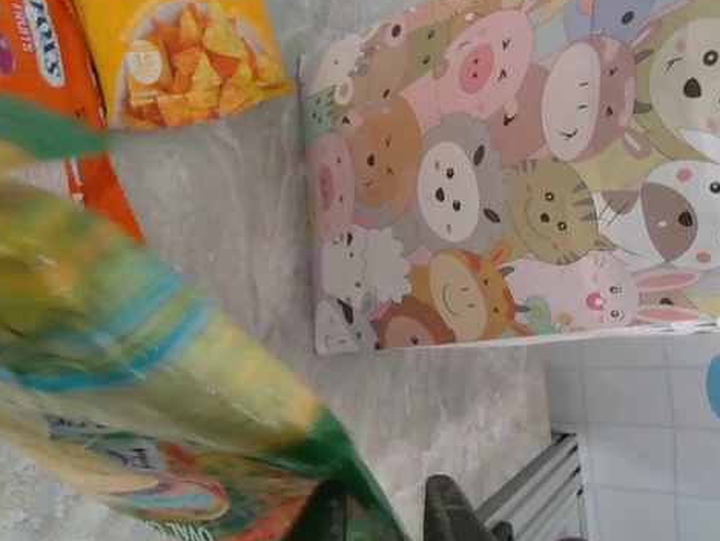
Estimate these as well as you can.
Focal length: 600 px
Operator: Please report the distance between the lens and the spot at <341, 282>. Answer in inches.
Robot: 15.0 in
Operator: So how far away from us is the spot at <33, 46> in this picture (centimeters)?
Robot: 26.6 cm
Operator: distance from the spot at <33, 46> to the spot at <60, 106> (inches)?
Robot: 1.0 in
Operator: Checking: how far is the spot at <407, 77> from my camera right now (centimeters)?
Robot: 34.1 cm
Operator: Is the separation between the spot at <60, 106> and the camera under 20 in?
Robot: Yes
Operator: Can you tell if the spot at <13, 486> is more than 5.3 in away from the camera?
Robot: Yes
